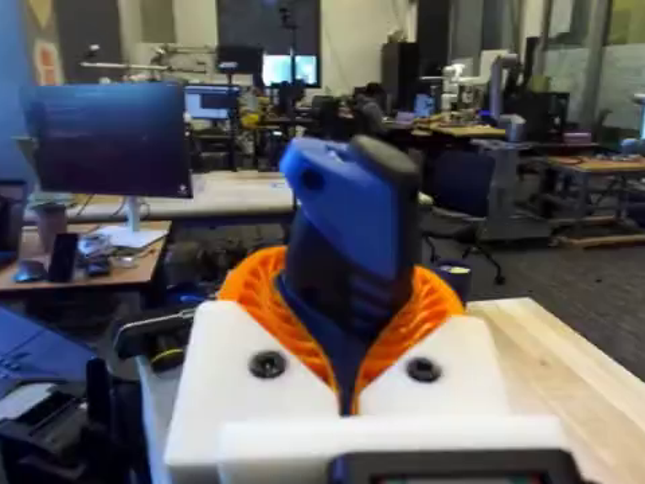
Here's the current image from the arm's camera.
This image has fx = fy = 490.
Find the depth of the point at 344,285.
~0.16 m
So how far is the point at 513,211 from the point at 344,285?
~4.73 m
Could you estimate how far the point at 613,55 is from the camera?
~5.45 m
